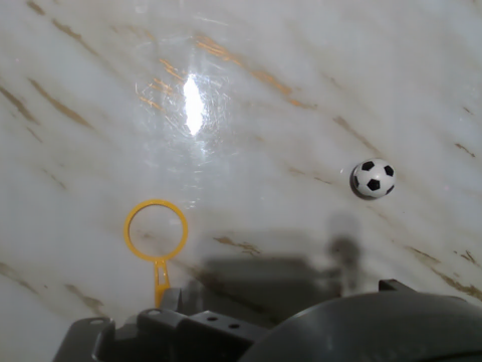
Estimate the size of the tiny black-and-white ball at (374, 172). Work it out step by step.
True size ≈ 3.4 cm
Edge pixels: (374, 159), (374, 197)
Size in the image = 197 − 159 = 38 px
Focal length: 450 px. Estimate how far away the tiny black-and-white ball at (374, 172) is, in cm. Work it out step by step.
Depth = focal length × true size / size in the image = 450 × 3.4 / 38 = 40.3 cm
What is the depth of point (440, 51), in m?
0.42
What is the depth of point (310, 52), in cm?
42.5
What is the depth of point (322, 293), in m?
0.43
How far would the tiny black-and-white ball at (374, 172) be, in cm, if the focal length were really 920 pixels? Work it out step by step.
Depth = focal length × true size / size in the image = 920 × 3.4 / 38 = 82.3 cm
